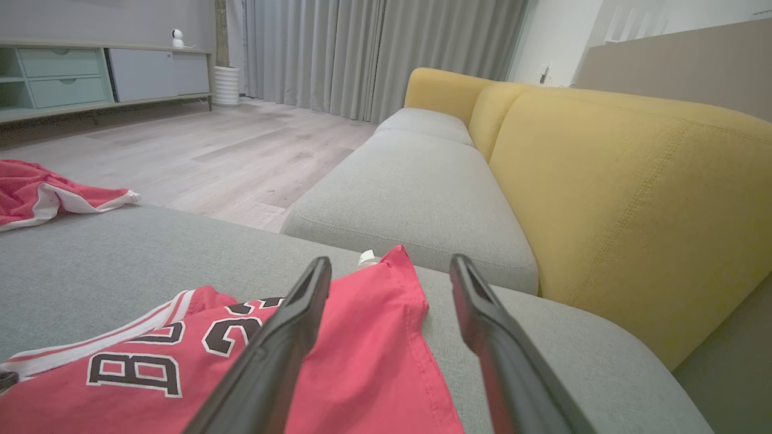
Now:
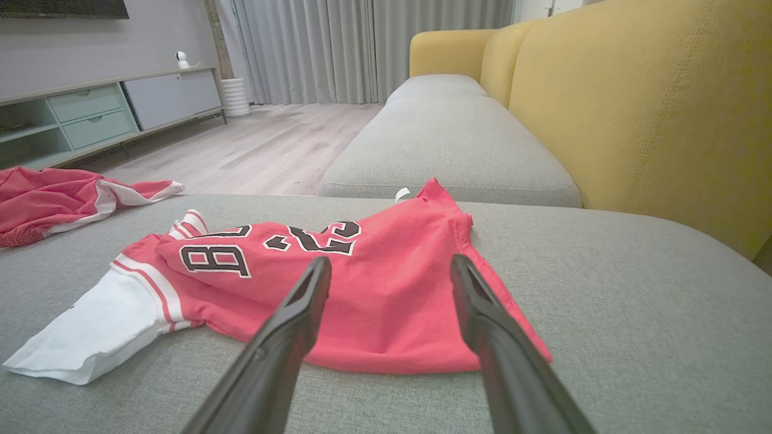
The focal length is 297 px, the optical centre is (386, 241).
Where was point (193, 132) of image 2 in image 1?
[174, 112]
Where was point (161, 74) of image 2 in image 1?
[152, 48]
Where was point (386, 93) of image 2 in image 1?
[379, 116]
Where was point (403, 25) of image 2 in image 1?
[407, 52]
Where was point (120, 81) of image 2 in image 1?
[106, 47]
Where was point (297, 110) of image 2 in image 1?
[287, 112]
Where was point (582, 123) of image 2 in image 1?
[551, 204]
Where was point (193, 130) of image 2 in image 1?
[174, 110]
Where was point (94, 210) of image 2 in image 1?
[31, 214]
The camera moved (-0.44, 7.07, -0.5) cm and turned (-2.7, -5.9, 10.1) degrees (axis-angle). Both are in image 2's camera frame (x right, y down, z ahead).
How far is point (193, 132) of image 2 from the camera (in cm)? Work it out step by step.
In image 1: (174, 112)
Lens distortion: small
Without the rotation = (174, 112) rotated by (2.7, 5.9, -10.1) degrees = (195, 140)
Disparity in y = 140 - 132 = 8 px, too small to triangulate
Depth ≈ 256.9 cm
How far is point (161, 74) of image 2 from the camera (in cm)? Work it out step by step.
In image 1: (152, 48)
Lens distortion: too large to triangulate
Depth ≈ 205.5 cm
